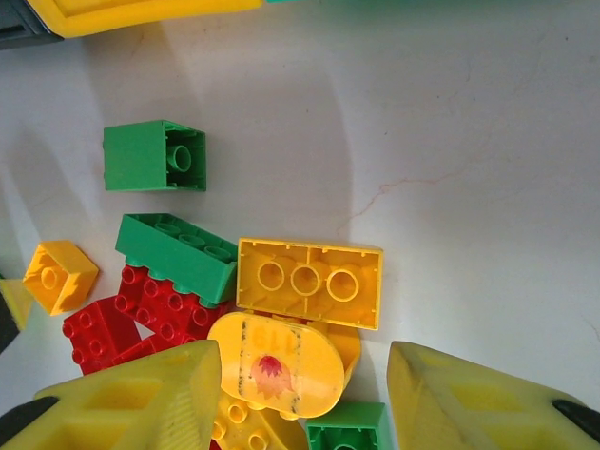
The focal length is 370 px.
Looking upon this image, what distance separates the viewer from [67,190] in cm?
24.0

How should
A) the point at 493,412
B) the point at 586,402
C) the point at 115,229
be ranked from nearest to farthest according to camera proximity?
the point at 493,412, the point at 586,402, the point at 115,229

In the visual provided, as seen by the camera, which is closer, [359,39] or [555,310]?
[555,310]

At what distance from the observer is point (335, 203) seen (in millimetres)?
174

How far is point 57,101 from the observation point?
24.0 centimetres

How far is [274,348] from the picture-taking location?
0.500 ft

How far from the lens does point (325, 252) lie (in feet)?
0.51

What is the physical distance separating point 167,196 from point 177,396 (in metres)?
0.16

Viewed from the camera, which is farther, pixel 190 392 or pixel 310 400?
pixel 310 400

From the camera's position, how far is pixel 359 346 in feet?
0.56

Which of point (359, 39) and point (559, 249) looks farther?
point (359, 39)

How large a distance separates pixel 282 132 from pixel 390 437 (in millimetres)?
147

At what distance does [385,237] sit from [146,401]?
0.12 metres

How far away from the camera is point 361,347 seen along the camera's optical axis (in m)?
0.17

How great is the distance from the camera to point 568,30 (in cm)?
13.8

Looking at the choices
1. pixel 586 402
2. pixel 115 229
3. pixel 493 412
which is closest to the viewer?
pixel 493 412

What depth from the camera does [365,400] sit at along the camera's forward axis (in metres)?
0.17

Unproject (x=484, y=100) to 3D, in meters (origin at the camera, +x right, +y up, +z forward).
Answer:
(0.074, 0.050, 0.149)

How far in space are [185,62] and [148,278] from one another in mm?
117

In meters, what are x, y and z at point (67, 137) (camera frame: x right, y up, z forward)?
(-0.149, 0.056, 0.237)

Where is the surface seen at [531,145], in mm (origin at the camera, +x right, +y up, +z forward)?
(90, 31, 144)

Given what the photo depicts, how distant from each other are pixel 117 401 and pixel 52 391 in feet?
0.04

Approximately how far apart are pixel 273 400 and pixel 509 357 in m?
0.10
